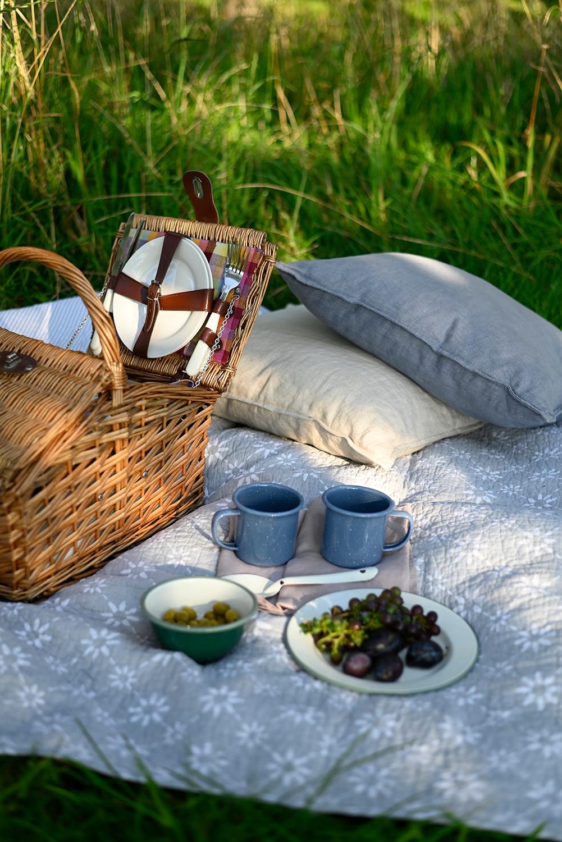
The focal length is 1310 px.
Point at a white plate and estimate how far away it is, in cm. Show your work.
Location: (411, 677)
Opposite edges: (285, 638), (477, 655)
Size in the image = sqrt((477 - 285)**2 + (655 - 638)**2) = 193 px
Real size ~ 23.9 cm
Distance = focal length * real size / size in the image = 1310 * 23.9 / 193 = 162.2 cm
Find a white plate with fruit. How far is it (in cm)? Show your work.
Location: (381, 641)
Opposite edges: (285, 631), (477, 650)
Size in the image = sqrt((477 - 285)**2 + (650 - 631)**2) = 193 px
Real size ~ 23.9 cm
Distance = focal length * real size / size in the image = 1310 * 23.9 / 193 = 162.2 cm
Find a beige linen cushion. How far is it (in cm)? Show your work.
Location: (331, 392)
Opposite edges: (240, 360), (475, 428)
Size in the image = sqrt((475 - 240)**2 + (428 - 360)**2) = 245 px
Real size ~ 40.4 cm
Distance = focal length * real size / size in the image = 1310 * 40.4 / 245 = 216.0 cm
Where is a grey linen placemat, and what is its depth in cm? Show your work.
Location: (318, 564)
Opposite edges: (216, 574), (412, 556)
Size in the image = sqrt((412 - 216)**2 + (574 - 556)**2) = 197 px
Real size ~ 27.2 cm
Distance = focal length * real size / size in the image = 1310 * 27.2 / 197 = 180.9 cm
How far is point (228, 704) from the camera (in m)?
1.561
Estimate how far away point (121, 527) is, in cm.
187.8
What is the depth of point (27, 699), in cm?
157.9
